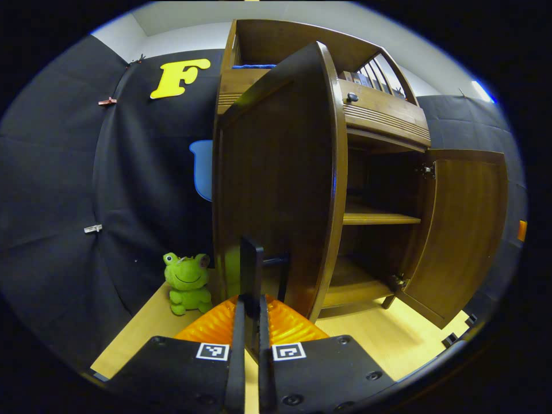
Prompt: Work out which of the point at (188, 190) and the point at (163, 331) is closer to the camera.
Response: From the camera's viewpoint, the closer of the point at (188, 190) and the point at (163, 331) is the point at (163, 331).

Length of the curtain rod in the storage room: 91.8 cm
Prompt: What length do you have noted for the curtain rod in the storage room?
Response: 91.8 cm

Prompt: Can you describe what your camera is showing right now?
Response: A wooden cabinet with its doors open stands in front of my gripper, with a green frog toy to its left and a yellow letter F on the dark cloth behind.

Prompt: Let me know the depth of the frog toy located at (187, 282).
Response: Measured from the camera, the frog toy located at (187, 282) is 17 in away.

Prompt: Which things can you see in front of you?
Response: Wooden cabinet, frog toy, yellow letter F, dark cloth, clips, gripper

Prompt: What's the range from the camera to the point at (199, 109)?
Response: Measured from the camera, the point at (199, 109) is 27 in away.

Prompt: What distance separates the point at (114, 112) from the camera?
Response: Looking through the camera, the point at (114, 112) is about 20 in away.

